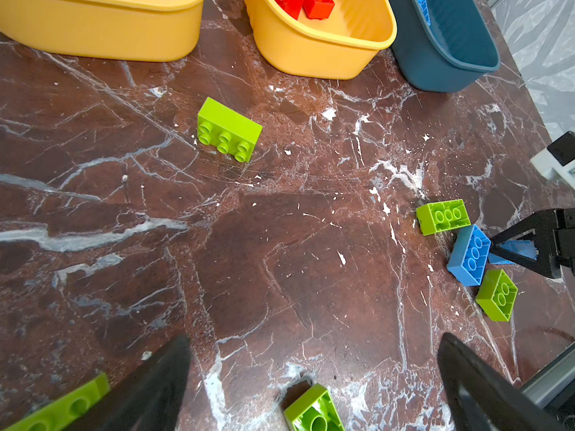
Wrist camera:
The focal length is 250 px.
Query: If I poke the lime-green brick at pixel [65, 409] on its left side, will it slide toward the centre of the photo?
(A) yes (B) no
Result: A
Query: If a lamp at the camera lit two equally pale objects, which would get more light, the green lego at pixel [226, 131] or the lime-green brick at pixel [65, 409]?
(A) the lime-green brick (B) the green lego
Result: A
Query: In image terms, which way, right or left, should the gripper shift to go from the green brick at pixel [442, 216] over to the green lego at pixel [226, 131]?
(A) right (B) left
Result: B
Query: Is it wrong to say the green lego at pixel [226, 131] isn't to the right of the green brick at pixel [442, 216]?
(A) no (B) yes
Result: A
